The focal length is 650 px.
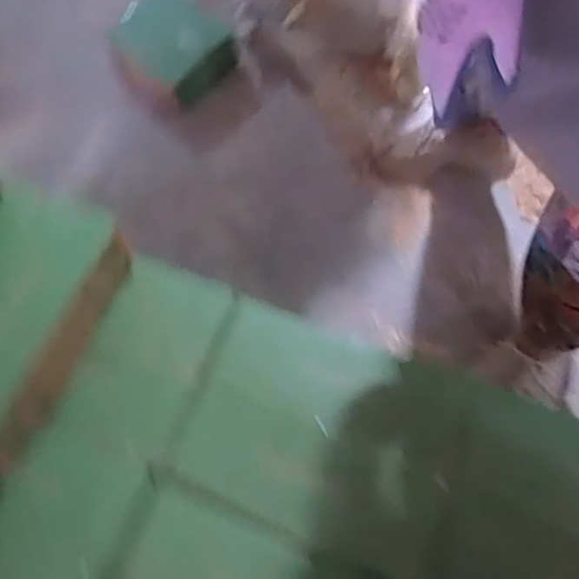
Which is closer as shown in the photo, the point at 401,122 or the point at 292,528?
the point at 292,528

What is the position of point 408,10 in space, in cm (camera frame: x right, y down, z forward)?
(24.7, -57.1, 126.7)

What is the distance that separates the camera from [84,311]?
2.220 ft

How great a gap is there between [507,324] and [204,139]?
0.668 meters

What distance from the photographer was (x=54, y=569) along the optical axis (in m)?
0.609

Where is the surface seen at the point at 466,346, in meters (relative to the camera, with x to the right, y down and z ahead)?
(0.285, 0.083, 1.121)

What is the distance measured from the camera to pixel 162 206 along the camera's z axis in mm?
1243

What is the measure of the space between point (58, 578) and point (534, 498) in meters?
0.413

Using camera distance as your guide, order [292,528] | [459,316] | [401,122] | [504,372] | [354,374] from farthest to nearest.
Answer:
[401,122], [459,316], [504,372], [354,374], [292,528]

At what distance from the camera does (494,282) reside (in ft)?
3.857

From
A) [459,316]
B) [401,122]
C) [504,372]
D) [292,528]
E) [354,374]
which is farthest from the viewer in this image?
[401,122]

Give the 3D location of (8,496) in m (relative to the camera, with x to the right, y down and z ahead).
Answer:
(-0.251, 0.177, 0.616)

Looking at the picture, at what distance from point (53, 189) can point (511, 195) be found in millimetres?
882

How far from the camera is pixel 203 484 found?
0.645 meters

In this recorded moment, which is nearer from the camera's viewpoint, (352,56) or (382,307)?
(382,307)

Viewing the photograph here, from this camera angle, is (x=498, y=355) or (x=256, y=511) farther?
(x=498, y=355)

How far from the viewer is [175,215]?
1.241 meters

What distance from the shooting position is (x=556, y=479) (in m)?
0.629

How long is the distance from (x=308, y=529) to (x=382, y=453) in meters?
0.092

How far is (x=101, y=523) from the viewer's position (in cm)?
62.7

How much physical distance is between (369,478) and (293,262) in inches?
24.61

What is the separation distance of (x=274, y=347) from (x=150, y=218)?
61.7 centimetres

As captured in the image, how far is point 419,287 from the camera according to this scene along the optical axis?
1175mm
